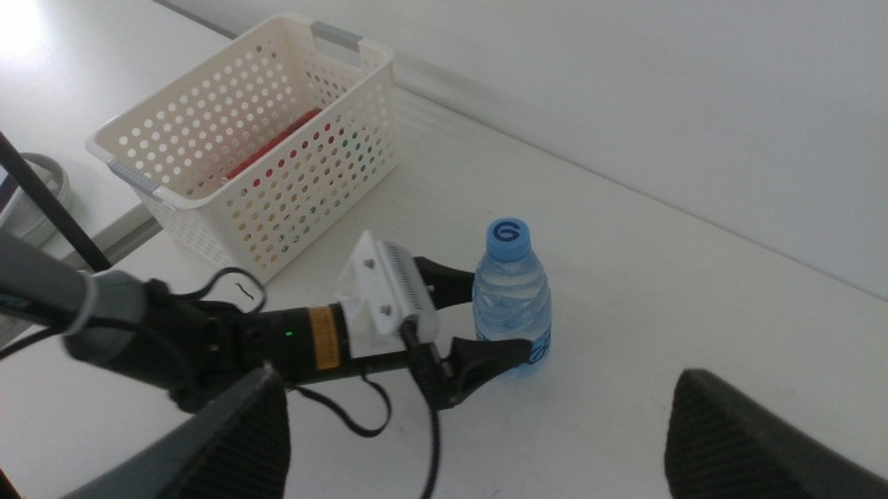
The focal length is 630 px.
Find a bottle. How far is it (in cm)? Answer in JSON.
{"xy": [512, 300], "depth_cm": 47.4}
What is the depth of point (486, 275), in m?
0.47
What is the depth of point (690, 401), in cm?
10.8
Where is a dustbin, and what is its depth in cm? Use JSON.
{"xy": [300, 153], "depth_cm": 59.1}
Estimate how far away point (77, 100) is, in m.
0.90
